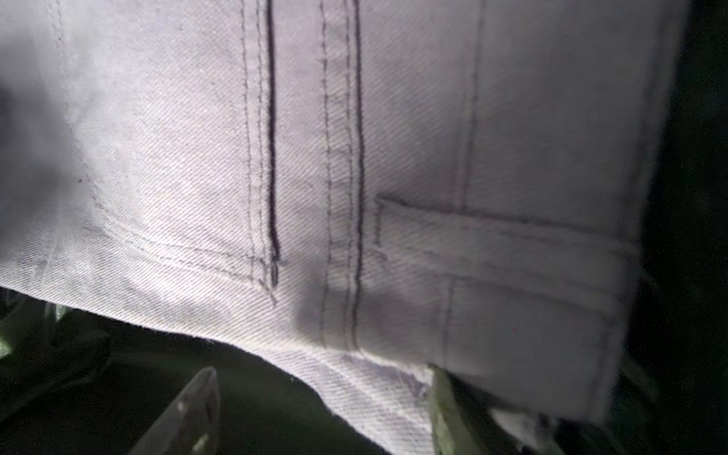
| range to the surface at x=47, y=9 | 4.8 inches |
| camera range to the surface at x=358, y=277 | 4.2 inches |
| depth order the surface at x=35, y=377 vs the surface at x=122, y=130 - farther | the surface at x=35, y=377 |
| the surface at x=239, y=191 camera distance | 4.2 inches |
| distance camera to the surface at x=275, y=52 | 3.6 inches |
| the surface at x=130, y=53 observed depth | 4.0 inches |
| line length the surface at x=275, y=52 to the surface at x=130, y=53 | 2.1 inches |
